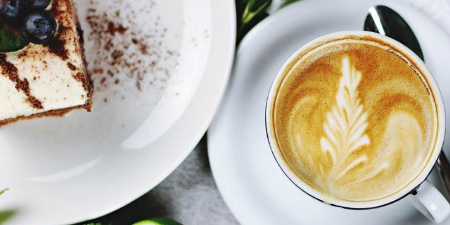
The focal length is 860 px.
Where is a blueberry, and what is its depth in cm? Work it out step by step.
Pixel: (39, 27)
Opposite edges: (22, 32), (56, 22)
Span in the image = √((56 - 22)² + (32 - 22)²) = 35 px
True span ≈ 1.7 cm
Depth = focal length · true span / span in the image = 860 · 1.7 / 35 = 41.8 cm
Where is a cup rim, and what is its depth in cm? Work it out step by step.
Pixel: (384, 199)
Opposite edges: (266, 113), (444, 133)
Span in the image = √((444 - 266)² + (133 - 113)²) = 179 px
True span ≈ 8.6 cm
Depth = focal length · true span / span in the image = 860 · 8.6 / 179 = 41.3 cm
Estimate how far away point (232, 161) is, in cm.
44.5
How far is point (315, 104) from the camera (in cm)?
41.6
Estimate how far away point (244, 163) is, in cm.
44.7
